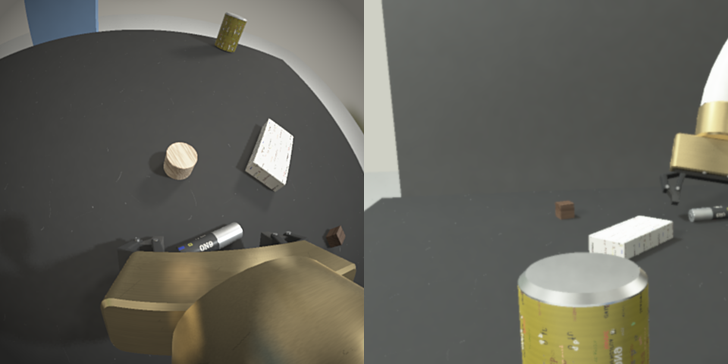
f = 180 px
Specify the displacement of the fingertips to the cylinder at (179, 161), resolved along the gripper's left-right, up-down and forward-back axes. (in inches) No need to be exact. left: 1, then up: 3, then forward: 1
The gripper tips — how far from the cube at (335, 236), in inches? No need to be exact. 8
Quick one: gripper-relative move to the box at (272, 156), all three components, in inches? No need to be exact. right: 4, then up: 4, then forward: 2
